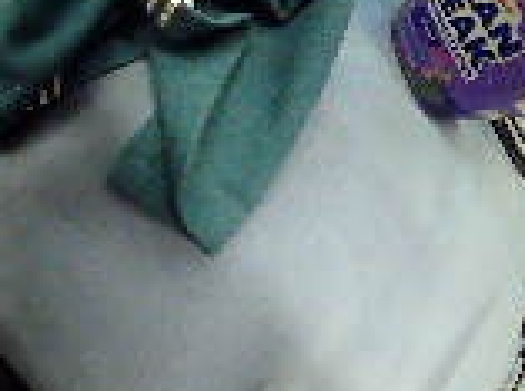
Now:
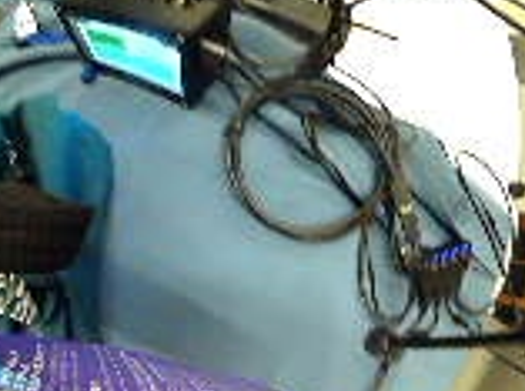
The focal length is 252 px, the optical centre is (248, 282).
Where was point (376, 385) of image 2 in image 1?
[516, 372]
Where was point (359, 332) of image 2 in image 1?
out of view
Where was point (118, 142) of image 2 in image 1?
out of view
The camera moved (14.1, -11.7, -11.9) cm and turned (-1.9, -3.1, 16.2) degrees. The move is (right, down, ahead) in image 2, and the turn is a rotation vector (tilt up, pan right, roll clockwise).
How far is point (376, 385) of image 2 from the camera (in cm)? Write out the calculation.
Match in image 1: (516, 372)
Lens distortion: too large to triangulate
Depth by eye ≈ 26.7 cm
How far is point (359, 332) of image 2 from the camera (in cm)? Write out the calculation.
Match in image 1: out of view, so can't triangulate
Depth by eye ≈ 25.1 cm
